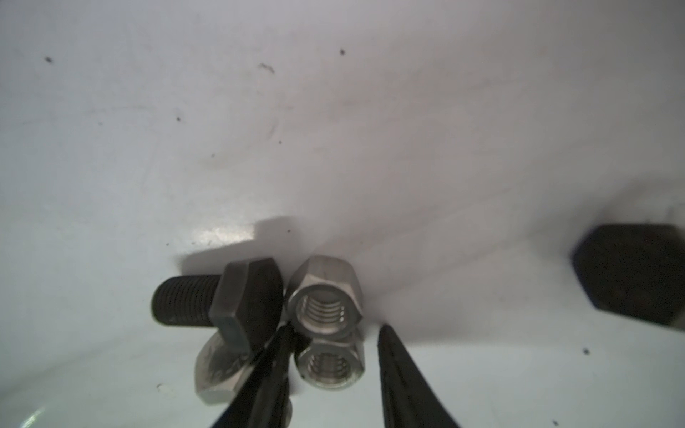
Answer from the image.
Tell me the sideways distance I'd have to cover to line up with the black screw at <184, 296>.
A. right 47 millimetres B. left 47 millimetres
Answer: B. left 47 millimetres
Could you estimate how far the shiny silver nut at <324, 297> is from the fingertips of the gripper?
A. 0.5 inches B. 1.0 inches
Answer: B. 1.0 inches
